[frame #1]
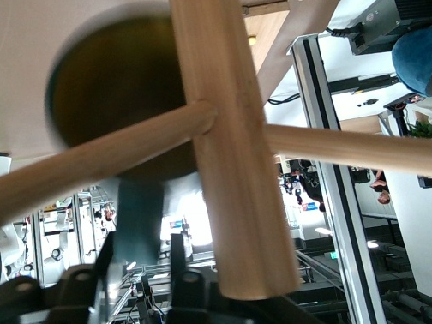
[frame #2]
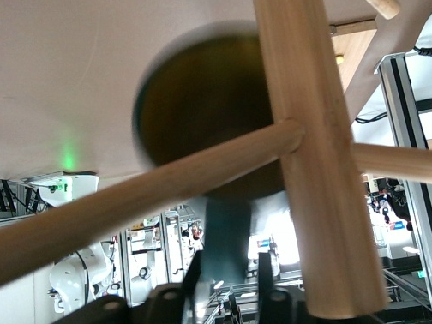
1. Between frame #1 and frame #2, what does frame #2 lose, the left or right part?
Right.
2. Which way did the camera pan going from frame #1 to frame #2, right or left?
Left.
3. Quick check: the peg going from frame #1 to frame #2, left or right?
Right.
